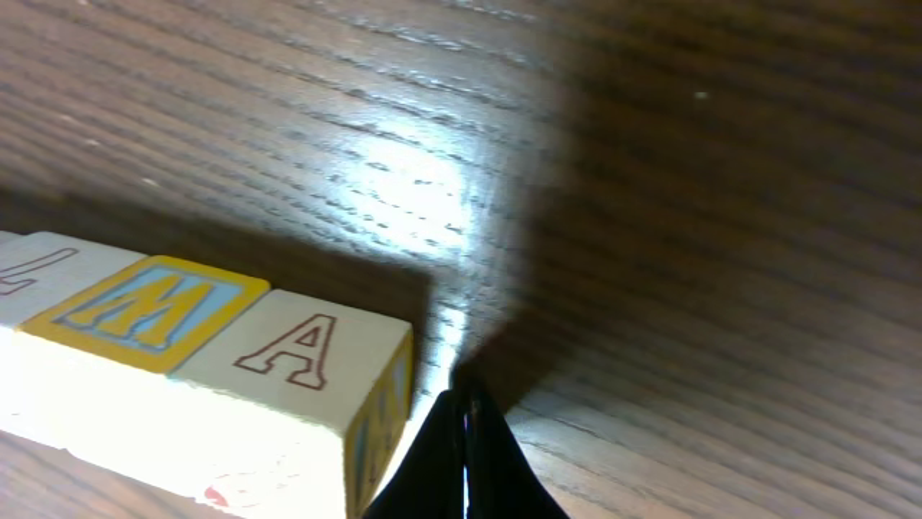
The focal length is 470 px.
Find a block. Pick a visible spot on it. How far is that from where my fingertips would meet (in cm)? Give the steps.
Where the fingertips would meet: at (455, 429), depth ≈ 9.5 cm
Block: at (303, 369), depth ≈ 7.9 cm
Forward = object depth − fingertip depth = 7.9 − 9.5 = -1.6 cm
Right of the fingertips ≈ -2.6 cm
Down from the fingertips ≈ -1.6 cm
Total distance = √(forward² + right² + down²) = √((-1.6)² + (-2.6)² + (-1.6)²) = 3.4 cm
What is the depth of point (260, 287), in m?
0.094
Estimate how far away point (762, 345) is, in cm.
7.3
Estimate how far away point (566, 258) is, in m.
0.076
